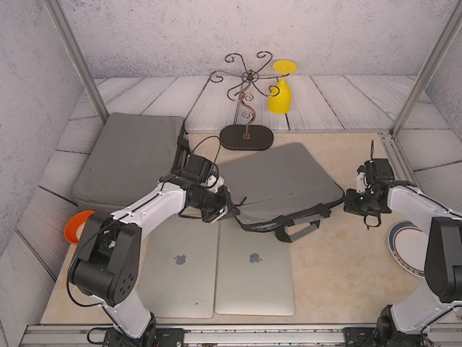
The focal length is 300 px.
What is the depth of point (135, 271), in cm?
50.2
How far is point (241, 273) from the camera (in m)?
0.858
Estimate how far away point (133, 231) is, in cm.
47.7
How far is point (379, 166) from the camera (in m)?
0.770
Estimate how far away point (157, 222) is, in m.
0.575
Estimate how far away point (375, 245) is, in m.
0.913
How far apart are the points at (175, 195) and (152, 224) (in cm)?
8.8
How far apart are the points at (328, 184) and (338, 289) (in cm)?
33.7
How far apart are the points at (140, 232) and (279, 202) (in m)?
0.539
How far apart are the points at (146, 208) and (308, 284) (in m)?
0.544
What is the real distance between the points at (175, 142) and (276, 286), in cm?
60.2
